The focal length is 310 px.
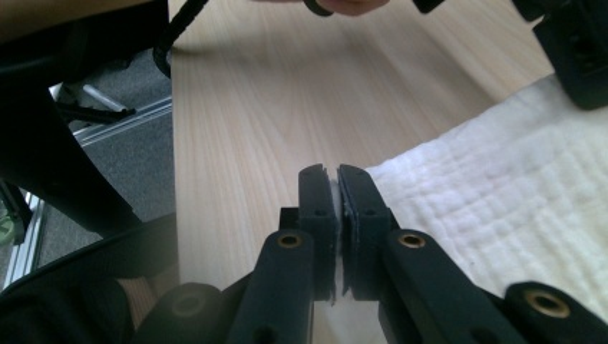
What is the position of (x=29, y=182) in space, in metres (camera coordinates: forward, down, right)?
(0.306, 0.011, -0.271)

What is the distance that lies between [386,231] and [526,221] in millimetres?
73

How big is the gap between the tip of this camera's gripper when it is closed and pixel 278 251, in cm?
4.9

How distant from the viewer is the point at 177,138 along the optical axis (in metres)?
0.203

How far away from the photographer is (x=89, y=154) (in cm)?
120.1

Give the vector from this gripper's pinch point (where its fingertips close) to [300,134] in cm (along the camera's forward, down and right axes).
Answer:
(7.0, -2.9, -1.1)

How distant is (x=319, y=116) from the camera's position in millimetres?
187

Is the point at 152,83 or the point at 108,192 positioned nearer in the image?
the point at 108,192

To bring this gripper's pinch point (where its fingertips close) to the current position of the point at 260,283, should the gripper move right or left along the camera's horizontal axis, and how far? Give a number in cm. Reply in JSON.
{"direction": "left", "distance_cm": 1.7}

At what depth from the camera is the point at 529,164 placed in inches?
5.07

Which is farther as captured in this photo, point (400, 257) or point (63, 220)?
point (63, 220)

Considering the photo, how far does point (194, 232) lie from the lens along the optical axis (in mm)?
163

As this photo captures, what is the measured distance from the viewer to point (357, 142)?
17.1 centimetres

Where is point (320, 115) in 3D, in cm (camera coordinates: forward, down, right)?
(18.7, -3.4, 1.0)

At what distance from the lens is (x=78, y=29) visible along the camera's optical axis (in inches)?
9.43

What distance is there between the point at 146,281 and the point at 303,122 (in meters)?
0.193

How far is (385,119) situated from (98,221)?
0.380 m

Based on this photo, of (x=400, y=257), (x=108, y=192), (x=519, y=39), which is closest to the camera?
(x=400, y=257)

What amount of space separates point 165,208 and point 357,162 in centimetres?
96.0

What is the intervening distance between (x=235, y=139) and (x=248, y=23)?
0.120m

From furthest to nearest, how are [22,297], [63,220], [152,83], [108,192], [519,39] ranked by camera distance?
[152,83], [63,220], [108,192], [22,297], [519,39]

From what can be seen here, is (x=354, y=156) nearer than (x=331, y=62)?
Yes

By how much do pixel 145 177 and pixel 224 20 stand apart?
0.958 meters

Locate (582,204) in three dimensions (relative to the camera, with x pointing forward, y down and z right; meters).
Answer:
(0.109, 0.012, 0.099)

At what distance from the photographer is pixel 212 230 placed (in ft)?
0.532

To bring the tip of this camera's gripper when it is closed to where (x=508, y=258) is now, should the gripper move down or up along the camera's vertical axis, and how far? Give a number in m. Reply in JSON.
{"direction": "down", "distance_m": 0.024}

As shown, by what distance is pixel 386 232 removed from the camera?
76mm
